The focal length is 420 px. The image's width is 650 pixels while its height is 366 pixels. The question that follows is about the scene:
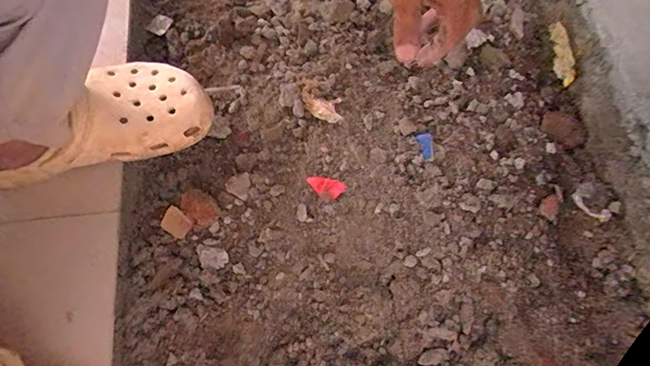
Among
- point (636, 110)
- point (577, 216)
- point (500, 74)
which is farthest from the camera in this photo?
point (500, 74)

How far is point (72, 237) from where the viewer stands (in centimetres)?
43.8

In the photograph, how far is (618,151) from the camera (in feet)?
1.46

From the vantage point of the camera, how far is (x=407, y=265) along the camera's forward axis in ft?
1.47

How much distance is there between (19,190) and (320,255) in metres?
0.32

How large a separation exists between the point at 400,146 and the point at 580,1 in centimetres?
25.5

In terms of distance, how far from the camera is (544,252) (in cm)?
45.9

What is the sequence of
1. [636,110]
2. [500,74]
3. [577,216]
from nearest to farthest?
[636,110] → [577,216] → [500,74]

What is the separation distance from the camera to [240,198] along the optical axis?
0.48m

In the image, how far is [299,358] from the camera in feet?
1.39

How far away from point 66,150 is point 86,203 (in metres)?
0.08

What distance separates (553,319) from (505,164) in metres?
0.17

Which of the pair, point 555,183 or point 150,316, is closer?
point 150,316

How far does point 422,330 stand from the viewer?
432 millimetres

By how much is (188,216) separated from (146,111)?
0.403ft

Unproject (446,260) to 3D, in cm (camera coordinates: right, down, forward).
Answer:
(13.0, 8.3, 45.2)

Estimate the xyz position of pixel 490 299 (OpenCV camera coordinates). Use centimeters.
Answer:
(17.2, 12.2, 43.8)

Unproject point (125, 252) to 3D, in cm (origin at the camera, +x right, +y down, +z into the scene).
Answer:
(-20.9, 7.2, 44.2)

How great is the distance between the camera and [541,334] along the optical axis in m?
0.43

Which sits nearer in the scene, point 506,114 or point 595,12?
point 595,12

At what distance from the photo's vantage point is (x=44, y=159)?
396 mm

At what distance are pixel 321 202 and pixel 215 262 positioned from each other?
134 millimetres

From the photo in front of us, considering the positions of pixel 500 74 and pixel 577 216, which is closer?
pixel 577 216
